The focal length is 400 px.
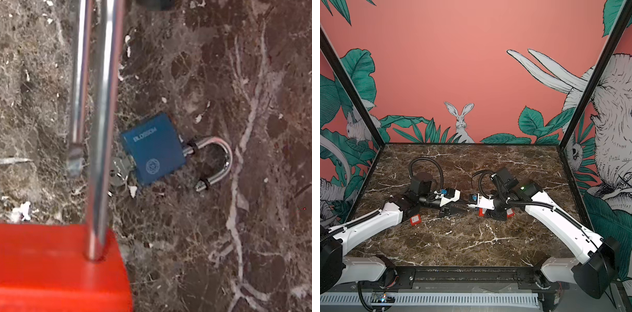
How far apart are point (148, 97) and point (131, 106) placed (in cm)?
1.4

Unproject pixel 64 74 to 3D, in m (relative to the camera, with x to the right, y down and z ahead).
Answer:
(-0.064, -0.053, 0.277)

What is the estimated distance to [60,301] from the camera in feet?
0.240

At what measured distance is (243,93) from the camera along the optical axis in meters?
0.335

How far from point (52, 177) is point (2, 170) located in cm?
3.5

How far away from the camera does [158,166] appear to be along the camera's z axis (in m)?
0.296

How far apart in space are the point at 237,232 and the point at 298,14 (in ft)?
0.532

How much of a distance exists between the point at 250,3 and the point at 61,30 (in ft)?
0.485

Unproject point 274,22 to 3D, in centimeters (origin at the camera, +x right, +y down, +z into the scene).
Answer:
(8.4, -9.7, 34.2)

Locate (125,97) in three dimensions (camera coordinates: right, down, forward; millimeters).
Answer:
(-23, -40, 297)

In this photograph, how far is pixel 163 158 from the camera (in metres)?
0.297

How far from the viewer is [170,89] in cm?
31.1

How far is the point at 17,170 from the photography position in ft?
0.878

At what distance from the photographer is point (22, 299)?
7.1 centimetres

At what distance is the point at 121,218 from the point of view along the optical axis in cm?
30.2

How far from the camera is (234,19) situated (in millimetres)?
329
